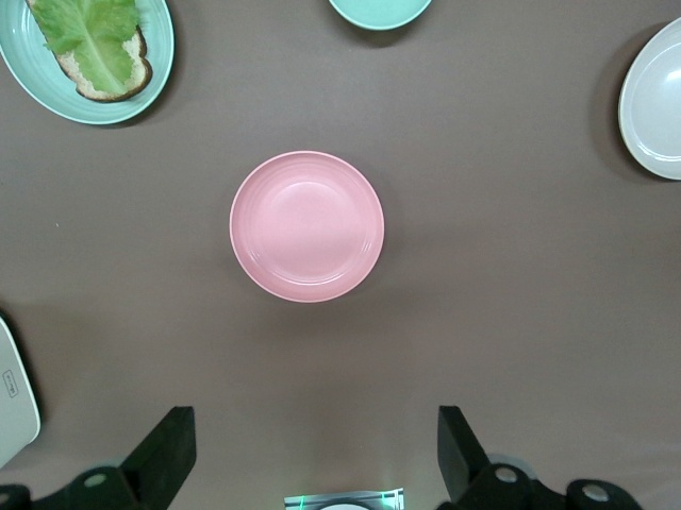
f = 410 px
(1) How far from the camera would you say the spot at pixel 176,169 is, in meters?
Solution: about 0.530 meters
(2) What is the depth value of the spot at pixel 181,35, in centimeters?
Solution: about 49.0 centimeters
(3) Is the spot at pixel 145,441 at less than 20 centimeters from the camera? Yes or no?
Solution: yes
